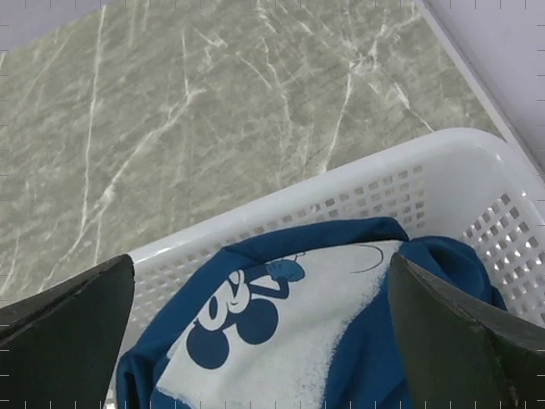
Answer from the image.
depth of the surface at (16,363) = 3.3 inches
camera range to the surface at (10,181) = 19.5 inches
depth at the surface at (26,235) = 18.2 inches
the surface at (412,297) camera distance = 4.8 inches
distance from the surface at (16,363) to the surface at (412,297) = 3.8 inches
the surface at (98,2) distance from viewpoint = 22.4 inches
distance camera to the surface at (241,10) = 20.1 inches
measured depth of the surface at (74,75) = 21.0 inches
